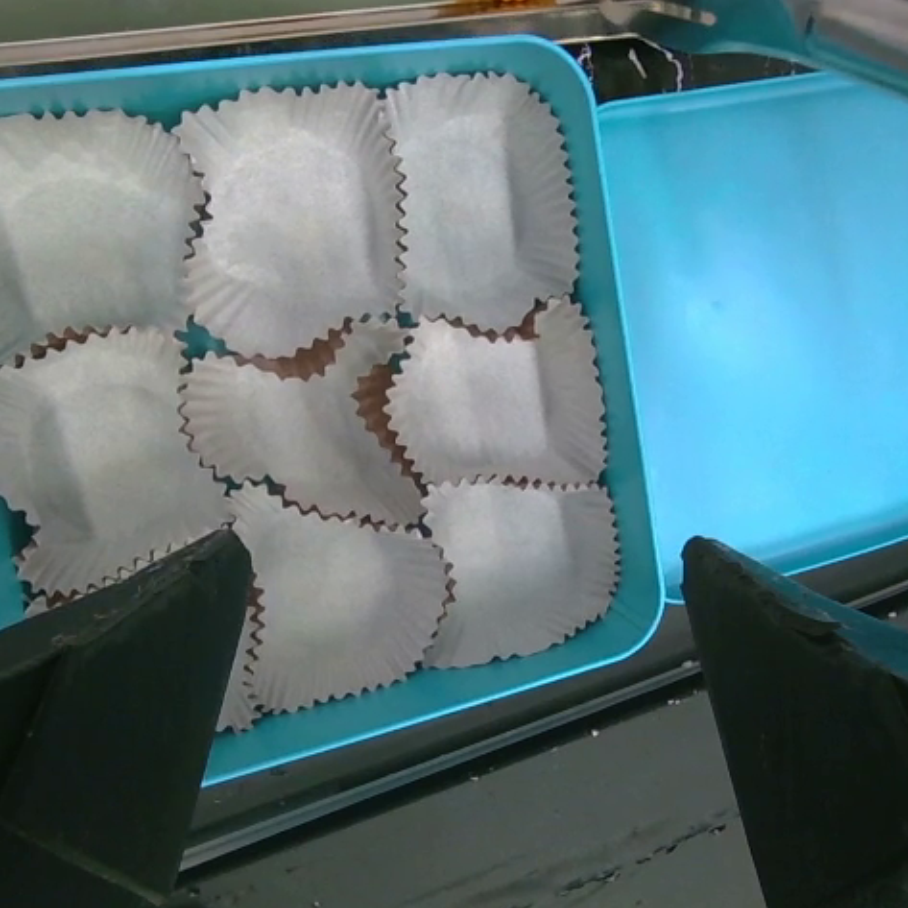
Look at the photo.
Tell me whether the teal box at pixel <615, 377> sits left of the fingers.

No

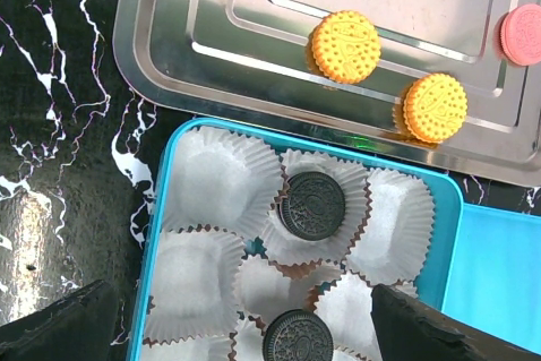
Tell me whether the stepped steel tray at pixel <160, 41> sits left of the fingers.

Yes

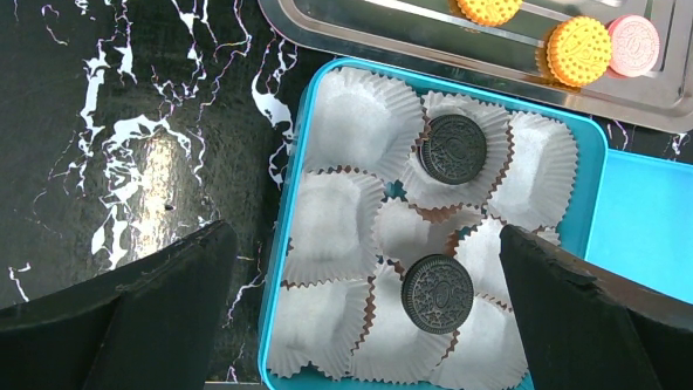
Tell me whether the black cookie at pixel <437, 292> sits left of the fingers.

No

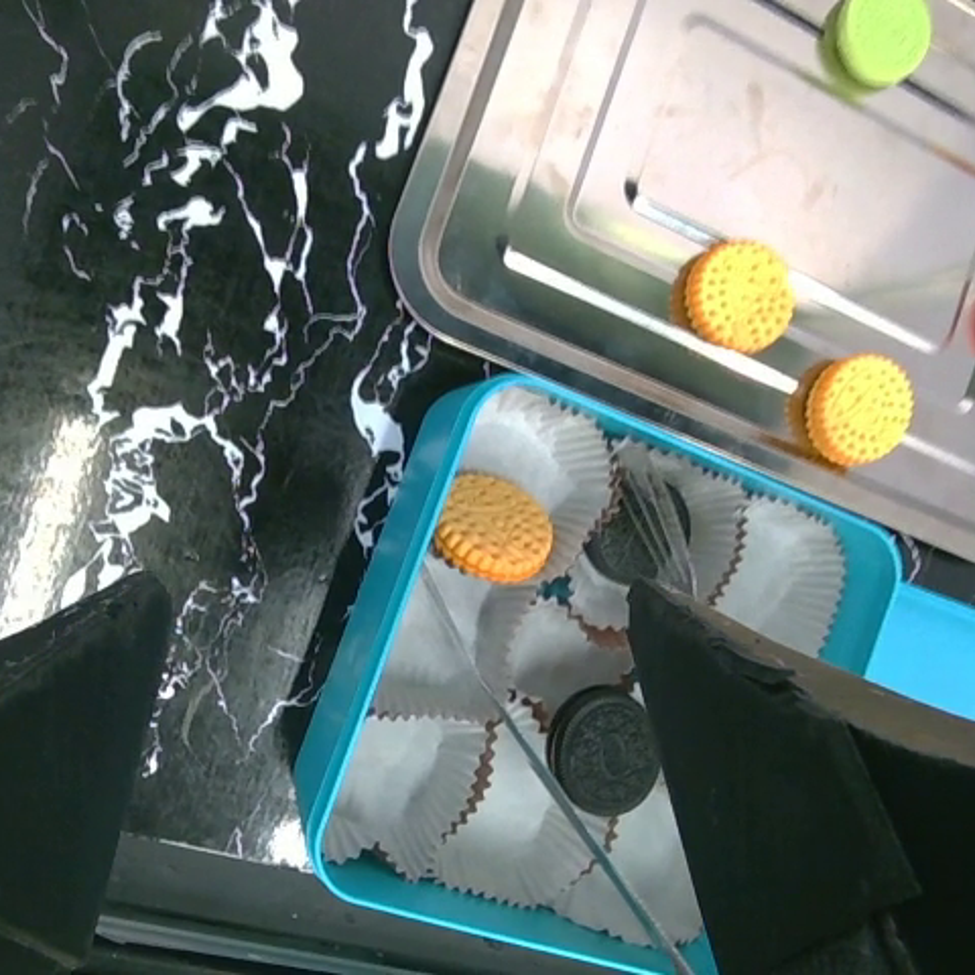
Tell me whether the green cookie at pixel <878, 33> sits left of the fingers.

No

